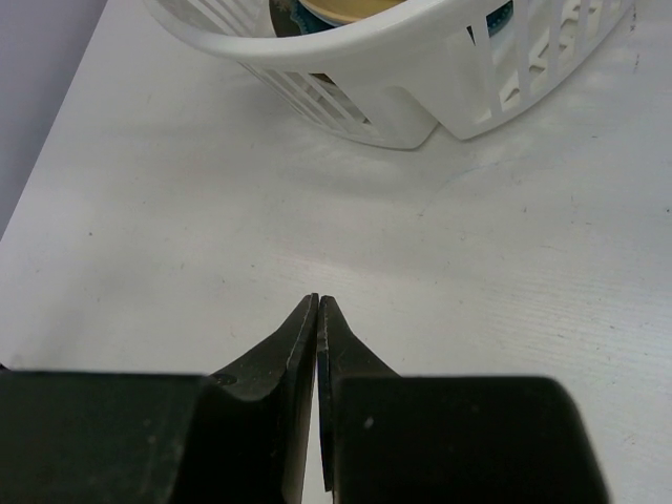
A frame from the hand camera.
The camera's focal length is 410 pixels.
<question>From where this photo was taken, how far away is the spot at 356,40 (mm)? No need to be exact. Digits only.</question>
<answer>195</answer>
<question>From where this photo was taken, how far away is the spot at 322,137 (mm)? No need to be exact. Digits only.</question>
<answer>403</answer>
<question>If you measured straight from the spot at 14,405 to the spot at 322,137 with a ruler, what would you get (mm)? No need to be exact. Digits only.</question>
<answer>393</answer>
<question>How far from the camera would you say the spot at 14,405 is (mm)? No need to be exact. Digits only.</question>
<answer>33</answer>
